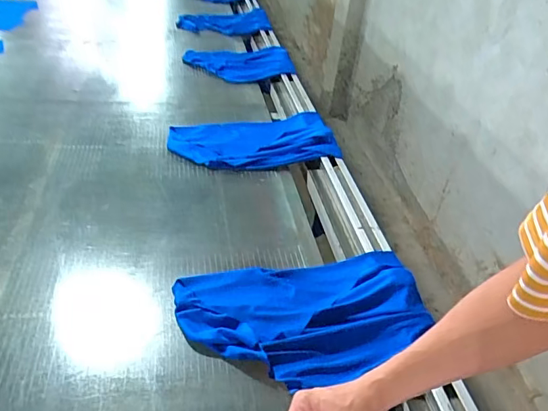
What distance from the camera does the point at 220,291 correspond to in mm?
778

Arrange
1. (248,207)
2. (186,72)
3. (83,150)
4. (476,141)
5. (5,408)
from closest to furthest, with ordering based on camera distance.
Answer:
(5,408), (248,207), (83,150), (186,72), (476,141)

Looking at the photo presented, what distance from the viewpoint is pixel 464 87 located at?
1.816 m

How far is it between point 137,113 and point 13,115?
0.985 feet

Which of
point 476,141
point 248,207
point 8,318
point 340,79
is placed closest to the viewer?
point 8,318

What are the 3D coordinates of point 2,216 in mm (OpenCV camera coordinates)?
(-498, 21, 878)

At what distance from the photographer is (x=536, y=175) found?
1.492 metres

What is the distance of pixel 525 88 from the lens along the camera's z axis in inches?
59.11

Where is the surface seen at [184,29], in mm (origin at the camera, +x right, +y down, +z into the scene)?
(-323, -635, 1721)

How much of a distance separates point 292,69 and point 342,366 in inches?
38.58

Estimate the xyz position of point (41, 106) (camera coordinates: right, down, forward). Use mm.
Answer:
(-593, -254, 1220)

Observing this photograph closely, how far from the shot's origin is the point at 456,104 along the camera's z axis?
1844 millimetres

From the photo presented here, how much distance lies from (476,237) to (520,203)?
0.766 ft

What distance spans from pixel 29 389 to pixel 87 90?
2.985 feet

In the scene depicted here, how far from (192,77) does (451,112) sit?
1.029 m

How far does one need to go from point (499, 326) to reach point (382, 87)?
200.9 centimetres

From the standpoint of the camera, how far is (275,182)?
1.059m

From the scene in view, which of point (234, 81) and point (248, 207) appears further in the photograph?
point (234, 81)

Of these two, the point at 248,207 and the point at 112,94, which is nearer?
the point at 248,207

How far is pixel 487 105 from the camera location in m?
1.683

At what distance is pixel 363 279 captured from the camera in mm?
804

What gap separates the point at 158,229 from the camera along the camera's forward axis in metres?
0.898

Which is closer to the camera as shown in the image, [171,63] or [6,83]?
[6,83]
